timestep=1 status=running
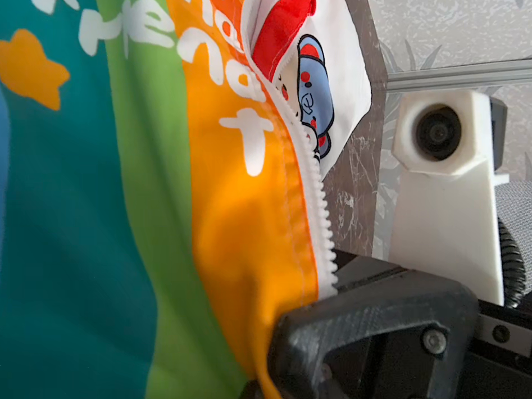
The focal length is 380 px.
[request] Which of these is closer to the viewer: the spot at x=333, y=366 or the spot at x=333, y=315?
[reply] the spot at x=333, y=315
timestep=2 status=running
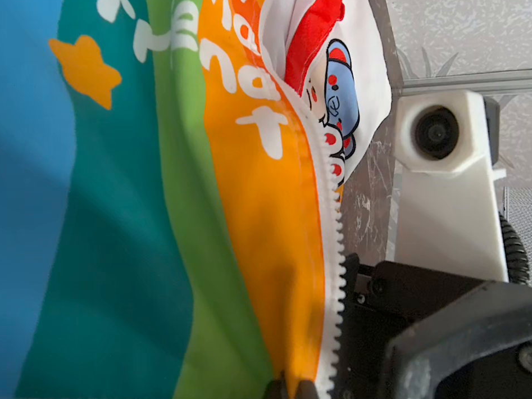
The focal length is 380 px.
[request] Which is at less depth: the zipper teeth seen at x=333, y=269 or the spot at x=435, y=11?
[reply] the zipper teeth seen at x=333, y=269
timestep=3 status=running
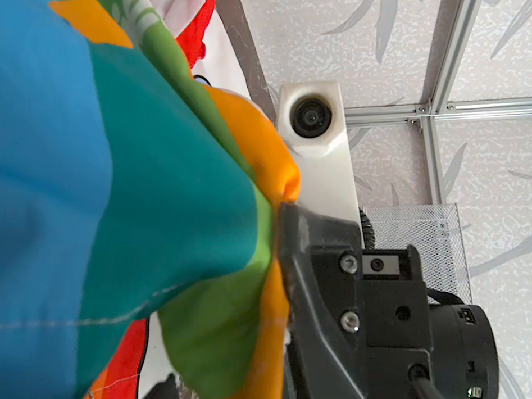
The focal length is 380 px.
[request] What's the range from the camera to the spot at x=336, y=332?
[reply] about 122 mm
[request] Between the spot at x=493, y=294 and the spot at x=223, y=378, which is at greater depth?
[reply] the spot at x=493, y=294
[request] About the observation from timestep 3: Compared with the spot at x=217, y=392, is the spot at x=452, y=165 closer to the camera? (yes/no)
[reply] no
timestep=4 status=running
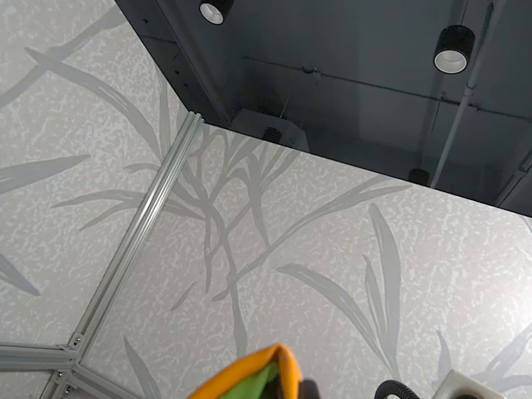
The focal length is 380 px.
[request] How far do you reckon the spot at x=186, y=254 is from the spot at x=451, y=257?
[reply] about 552 mm
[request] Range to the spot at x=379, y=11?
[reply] about 2872 mm
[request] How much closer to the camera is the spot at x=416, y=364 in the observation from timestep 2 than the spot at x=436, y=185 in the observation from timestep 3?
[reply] 729 mm
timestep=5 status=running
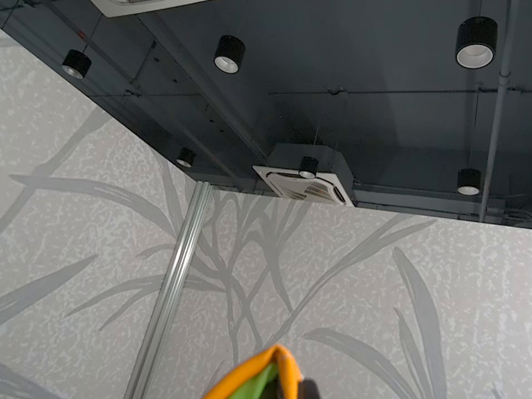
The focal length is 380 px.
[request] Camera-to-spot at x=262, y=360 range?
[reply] about 109 mm
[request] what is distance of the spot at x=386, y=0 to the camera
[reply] about 2657 mm
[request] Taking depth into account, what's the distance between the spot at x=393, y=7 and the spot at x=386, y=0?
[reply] about 82 mm
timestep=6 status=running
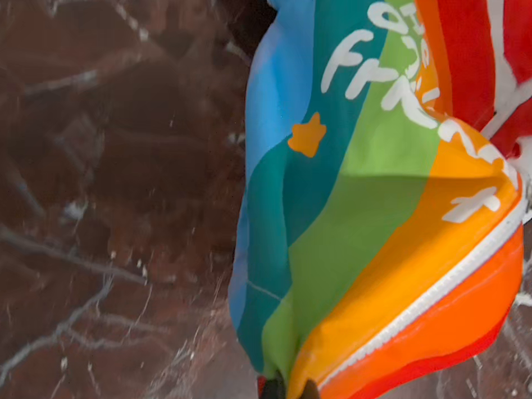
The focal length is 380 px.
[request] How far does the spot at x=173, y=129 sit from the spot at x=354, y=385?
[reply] about 200 mm
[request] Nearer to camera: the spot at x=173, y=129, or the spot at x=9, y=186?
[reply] the spot at x=9, y=186
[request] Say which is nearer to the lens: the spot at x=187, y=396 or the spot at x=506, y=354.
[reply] the spot at x=187, y=396
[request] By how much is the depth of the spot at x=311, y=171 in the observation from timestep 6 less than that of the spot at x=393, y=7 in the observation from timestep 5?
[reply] 2530 mm
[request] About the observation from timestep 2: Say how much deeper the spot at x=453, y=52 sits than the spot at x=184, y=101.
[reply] about 619 mm
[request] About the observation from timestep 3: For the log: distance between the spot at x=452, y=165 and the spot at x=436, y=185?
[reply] about 81 mm
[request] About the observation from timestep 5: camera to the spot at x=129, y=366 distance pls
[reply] about 826 mm
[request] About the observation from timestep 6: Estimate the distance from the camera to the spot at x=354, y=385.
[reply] about 109 mm
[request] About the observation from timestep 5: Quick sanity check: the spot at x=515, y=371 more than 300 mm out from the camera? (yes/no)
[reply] yes
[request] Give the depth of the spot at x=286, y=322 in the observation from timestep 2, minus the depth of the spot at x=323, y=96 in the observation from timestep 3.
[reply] -83 mm
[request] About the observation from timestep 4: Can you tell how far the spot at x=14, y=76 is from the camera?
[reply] about 560 mm
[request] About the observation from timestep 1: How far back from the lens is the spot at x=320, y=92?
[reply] about 367 mm
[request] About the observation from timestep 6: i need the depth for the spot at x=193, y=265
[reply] about 250 mm
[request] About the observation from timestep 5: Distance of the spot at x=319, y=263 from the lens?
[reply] about 775 mm
